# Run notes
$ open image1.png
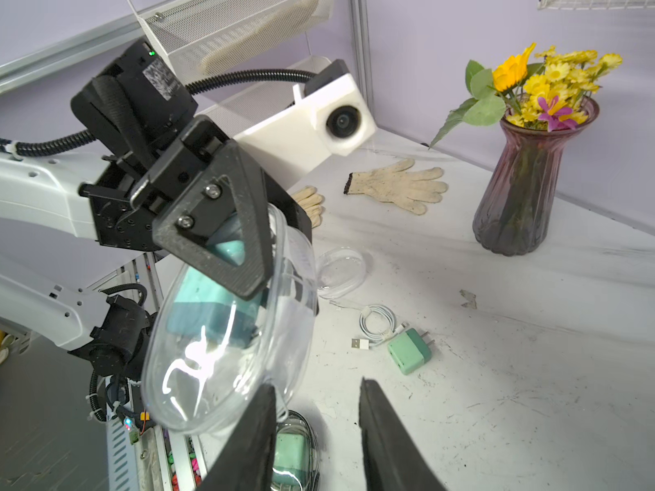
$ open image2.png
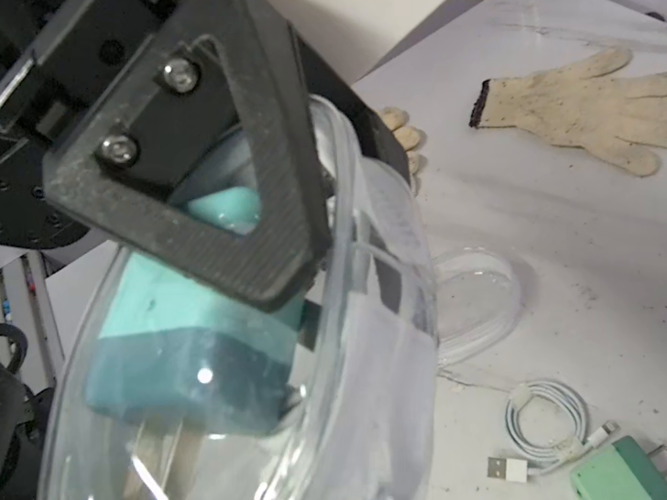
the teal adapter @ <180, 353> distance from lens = 120 mm
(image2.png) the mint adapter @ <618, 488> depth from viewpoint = 359 mm
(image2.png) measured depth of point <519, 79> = 650 mm
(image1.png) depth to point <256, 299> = 118 mm
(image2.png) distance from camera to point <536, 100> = 628 mm
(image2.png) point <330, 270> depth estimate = 107 mm
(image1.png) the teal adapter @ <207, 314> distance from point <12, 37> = 607 mm
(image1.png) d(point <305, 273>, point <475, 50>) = 624 mm
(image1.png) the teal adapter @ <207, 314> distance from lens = 121 mm
